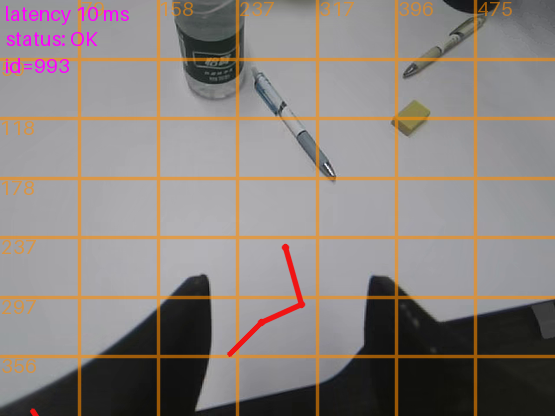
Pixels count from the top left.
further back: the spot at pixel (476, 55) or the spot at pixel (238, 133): spot at pixel (476, 55)
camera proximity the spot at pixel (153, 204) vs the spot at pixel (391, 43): spot at pixel (153, 204)
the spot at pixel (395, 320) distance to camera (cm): 9.2
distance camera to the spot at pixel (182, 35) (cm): 34.9
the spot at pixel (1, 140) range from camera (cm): 38.7
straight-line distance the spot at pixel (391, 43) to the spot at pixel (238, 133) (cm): 20.9
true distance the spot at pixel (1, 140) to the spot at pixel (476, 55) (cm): 48.7
